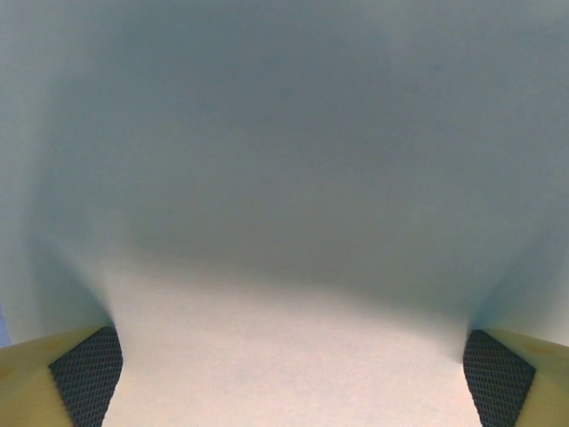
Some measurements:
What's the distance from my viewpoint to pixel x=535, y=212 (centimetres)? Roughly is fine. Tell me briefly. In camera coordinates, pixel x=535, y=212 has a depth of 8 cm.
So how far is pixel x=535, y=212 from pixel x=318, y=366 (centimetres)? Roughly is fine. Tell me briefly. The direct distance between pixel x=535, y=212 and pixel x=318, y=366 works out to 6 cm.
Is pixel x=318, y=366 less than 5.4 cm from the camera? No.
